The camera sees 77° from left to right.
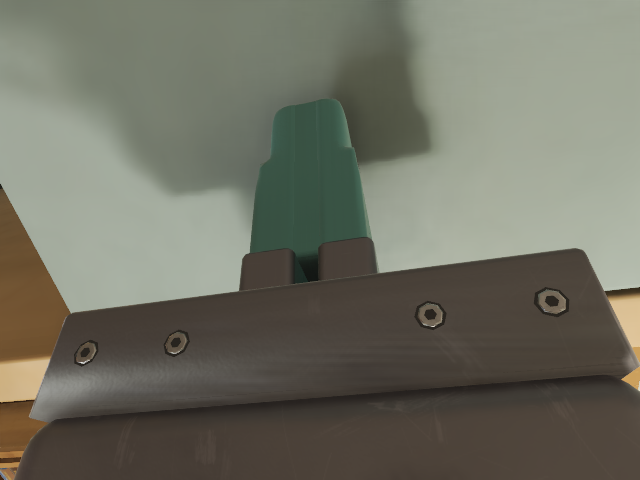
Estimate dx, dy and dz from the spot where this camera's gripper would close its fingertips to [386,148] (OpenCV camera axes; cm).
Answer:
(2.3, -0.2, 0.7)

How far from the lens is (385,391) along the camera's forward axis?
0.193 feet

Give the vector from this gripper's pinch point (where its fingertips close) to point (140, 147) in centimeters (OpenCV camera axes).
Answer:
(-6.4, -0.4, 1.5)

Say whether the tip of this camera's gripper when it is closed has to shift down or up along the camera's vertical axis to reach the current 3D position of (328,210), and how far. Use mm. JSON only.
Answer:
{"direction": "down", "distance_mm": 22}

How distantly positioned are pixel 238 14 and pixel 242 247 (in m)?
0.080

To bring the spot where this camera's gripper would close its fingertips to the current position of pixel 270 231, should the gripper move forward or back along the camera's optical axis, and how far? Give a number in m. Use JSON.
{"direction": "back", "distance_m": 0.041}

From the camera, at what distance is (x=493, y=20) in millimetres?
117

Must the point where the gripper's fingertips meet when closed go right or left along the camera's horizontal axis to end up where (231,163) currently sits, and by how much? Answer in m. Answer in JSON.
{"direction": "left", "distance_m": 0.032}

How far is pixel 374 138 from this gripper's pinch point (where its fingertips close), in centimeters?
2.0

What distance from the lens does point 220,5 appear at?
0.122m

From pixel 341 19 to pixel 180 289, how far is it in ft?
0.391

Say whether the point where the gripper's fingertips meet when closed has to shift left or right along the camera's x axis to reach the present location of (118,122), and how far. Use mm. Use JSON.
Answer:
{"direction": "left", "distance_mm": 71}

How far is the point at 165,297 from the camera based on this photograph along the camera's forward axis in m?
0.170

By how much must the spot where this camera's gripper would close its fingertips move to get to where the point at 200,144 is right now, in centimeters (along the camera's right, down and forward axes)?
(-4.2, -0.5, 1.2)

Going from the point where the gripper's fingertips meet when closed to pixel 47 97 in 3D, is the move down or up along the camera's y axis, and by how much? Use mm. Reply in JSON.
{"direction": "up", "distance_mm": 21}

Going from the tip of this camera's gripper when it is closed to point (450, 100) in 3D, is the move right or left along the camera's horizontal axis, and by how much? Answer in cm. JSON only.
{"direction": "right", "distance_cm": 4.2}

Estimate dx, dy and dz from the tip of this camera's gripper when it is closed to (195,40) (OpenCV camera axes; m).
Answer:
(-0.039, -0.035, -0.002)

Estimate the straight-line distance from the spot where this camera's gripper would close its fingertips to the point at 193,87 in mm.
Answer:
48

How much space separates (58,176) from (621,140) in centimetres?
19.7

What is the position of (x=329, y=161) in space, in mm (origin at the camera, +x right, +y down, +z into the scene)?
(2, -19, 96)
